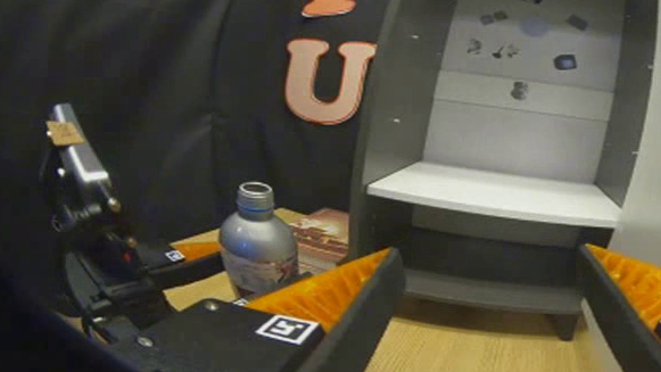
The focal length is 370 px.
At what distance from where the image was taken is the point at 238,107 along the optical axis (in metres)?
1.271

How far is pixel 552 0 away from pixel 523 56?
17.0 cm

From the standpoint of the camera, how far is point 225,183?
1.357m

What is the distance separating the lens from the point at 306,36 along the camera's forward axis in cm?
110.7

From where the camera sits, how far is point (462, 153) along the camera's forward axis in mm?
785

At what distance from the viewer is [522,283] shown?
1.988 ft

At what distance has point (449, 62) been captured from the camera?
0.744m

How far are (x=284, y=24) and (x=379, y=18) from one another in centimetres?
36.4

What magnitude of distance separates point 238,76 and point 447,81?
2.625 ft

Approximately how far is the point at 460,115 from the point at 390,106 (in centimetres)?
28.2

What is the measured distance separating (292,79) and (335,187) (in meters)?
0.418

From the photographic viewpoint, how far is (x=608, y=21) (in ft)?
1.728

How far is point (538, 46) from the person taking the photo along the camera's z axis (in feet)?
2.066

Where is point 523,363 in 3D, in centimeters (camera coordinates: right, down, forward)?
(26.6, 35.3, 47.7)

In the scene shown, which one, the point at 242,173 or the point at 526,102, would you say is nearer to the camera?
the point at 526,102

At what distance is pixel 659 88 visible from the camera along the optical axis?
0.930 ft

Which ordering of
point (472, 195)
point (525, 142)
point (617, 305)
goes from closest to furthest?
point (617, 305) < point (472, 195) < point (525, 142)

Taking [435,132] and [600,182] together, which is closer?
[600,182]

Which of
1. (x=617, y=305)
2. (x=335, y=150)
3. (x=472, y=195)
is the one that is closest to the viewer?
(x=617, y=305)

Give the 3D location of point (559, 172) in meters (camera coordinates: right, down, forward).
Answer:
(0.491, -0.019, 0.673)

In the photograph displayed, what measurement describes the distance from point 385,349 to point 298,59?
3.212 ft

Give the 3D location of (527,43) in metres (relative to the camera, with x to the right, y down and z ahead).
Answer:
(0.415, -0.352, 0.642)

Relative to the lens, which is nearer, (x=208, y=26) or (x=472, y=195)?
(x=472, y=195)
